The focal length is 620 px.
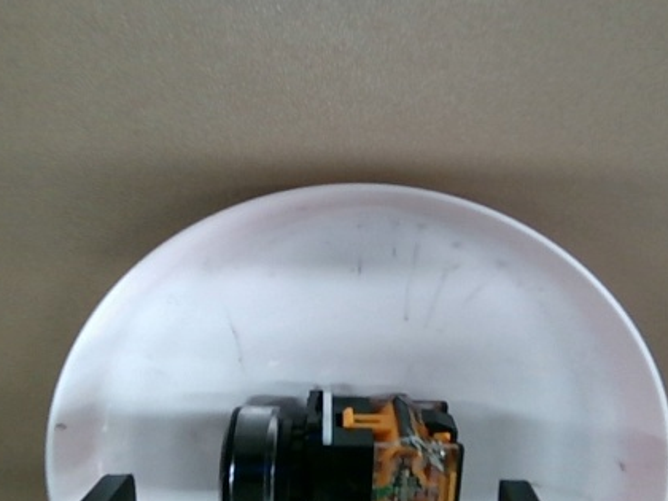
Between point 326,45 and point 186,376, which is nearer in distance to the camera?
point 326,45

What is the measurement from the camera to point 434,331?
18.8 centimetres

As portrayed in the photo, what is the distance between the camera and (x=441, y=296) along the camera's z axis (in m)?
0.185

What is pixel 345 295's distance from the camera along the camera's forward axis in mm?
187

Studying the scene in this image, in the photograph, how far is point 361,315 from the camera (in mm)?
189

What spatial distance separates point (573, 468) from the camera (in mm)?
194

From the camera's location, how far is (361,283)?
0.186 meters

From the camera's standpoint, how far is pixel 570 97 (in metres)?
0.173

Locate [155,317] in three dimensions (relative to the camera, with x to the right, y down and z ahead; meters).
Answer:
(-0.054, 0.020, 0.188)

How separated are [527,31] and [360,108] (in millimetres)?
51

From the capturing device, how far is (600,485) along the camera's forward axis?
0.629 feet

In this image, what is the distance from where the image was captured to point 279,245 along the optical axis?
183 millimetres

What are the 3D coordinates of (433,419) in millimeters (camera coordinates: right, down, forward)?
(29, 50, 178)

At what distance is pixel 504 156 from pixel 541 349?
6.0cm

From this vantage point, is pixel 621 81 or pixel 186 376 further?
pixel 186 376

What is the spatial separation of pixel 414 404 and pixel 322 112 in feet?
0.305

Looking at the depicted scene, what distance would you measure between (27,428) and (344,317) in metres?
0.112

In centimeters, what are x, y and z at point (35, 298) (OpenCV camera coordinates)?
(-9.3, 1.5, 19.5)

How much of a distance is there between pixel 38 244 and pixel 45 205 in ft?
0.040

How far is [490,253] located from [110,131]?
0.116 m
